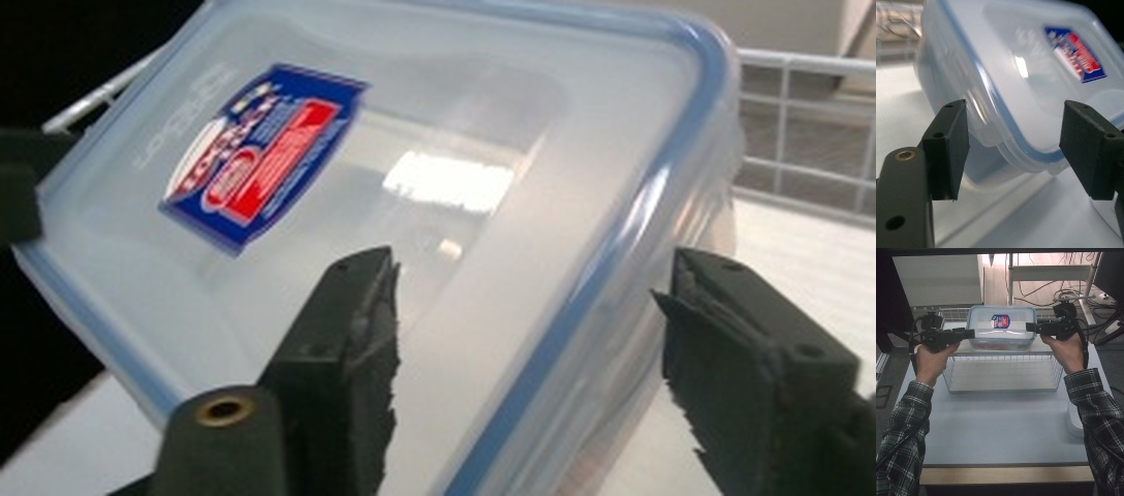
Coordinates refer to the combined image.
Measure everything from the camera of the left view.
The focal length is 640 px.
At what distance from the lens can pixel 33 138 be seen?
242mm

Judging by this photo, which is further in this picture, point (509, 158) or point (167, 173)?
point (167, 173)

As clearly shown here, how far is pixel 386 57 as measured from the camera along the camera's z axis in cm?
22.3

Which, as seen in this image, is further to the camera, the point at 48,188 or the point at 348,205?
the point at 48,188

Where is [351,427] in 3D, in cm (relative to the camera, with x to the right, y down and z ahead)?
(-1.0, 2.1, 7.4)

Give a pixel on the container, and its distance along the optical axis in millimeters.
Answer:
(444, 205), 188 millimeters

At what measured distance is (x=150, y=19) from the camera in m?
1.203

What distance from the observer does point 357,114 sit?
215 mm

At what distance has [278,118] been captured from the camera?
0.226 meters

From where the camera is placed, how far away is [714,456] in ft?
0.282

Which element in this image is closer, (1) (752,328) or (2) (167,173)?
(1) (752,328)

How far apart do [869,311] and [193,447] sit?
44.0 centimetres

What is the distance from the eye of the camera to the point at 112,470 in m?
0.480

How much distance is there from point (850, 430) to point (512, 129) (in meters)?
0.137

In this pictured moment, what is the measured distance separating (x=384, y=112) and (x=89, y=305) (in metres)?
0.111

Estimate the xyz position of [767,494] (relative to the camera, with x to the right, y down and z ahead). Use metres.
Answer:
(0.039, 0.029, 0.072)

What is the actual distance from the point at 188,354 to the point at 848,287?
0.405 m

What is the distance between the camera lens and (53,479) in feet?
1.616
